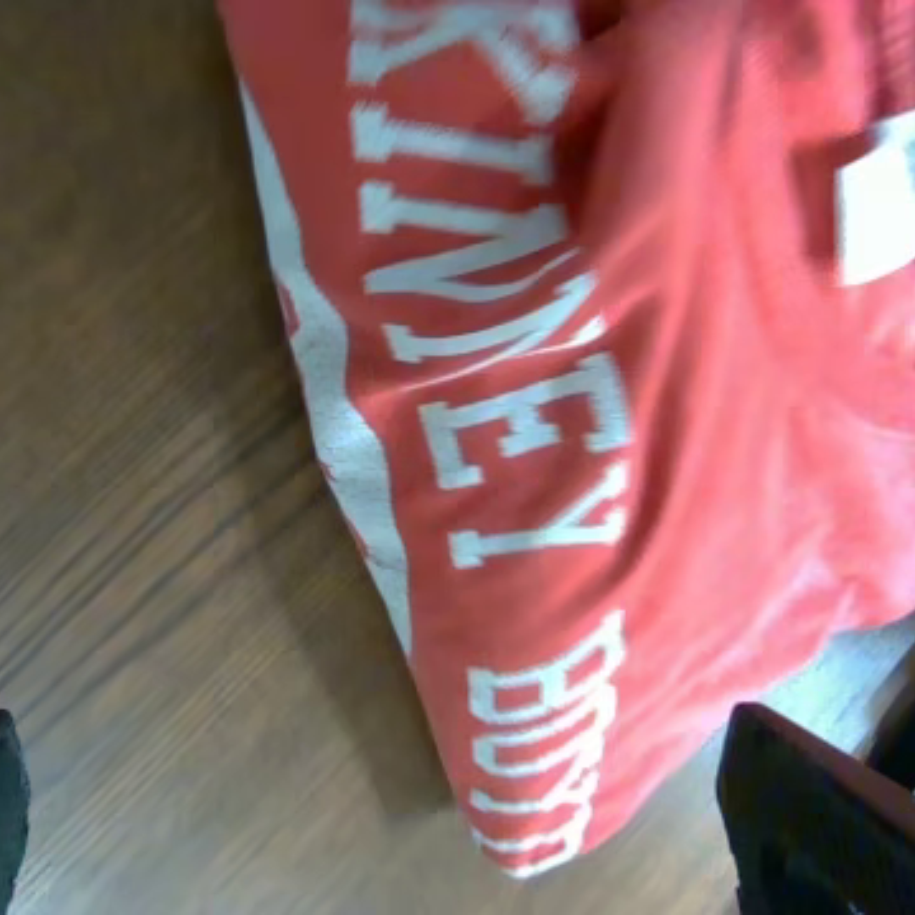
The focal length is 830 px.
How far must you still advance to be level with the red shirt near [667, 443], in inches? Round it.
Answer:
4 inches more.
What left-right shift would put the TCP in line with the red shirt near [667, 443], in inches? Round it.
Answer:
3 inches to the right, approximately.
